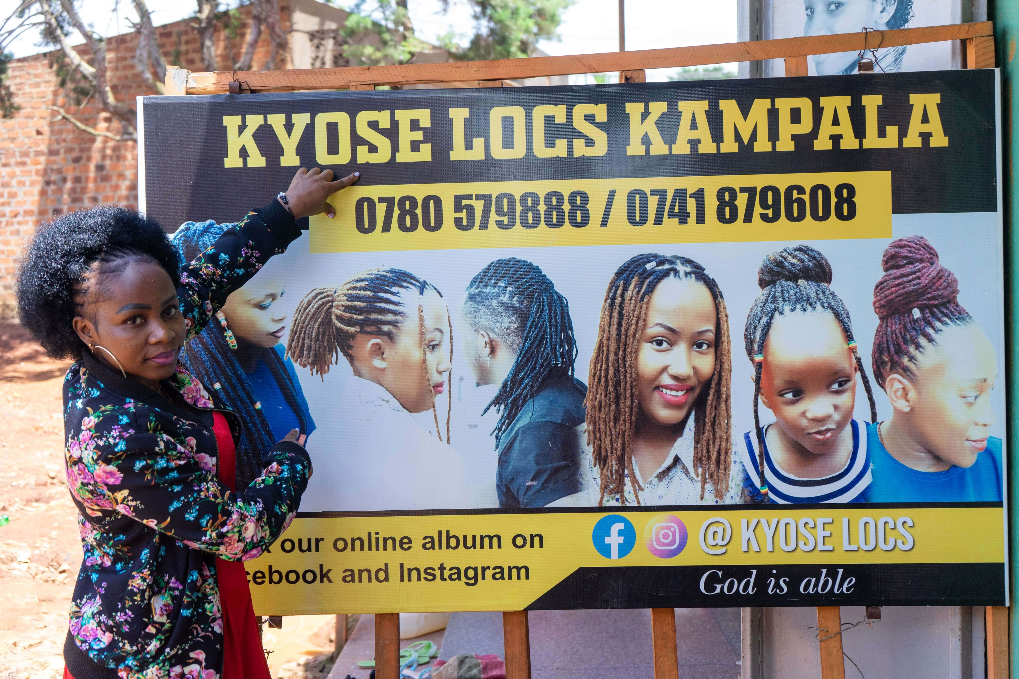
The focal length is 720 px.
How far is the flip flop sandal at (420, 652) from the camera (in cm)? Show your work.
Edges: (400, 656), (438, 650)
Actual size ≈ 17.6 cm
Apparent size = √((438 − 400)² + (656 − 650)²) = 38 px
Distance from the camera = focal length × actual size ÷ apparent size = 720 × 17.6 ÷ 38 = 333.5 cm
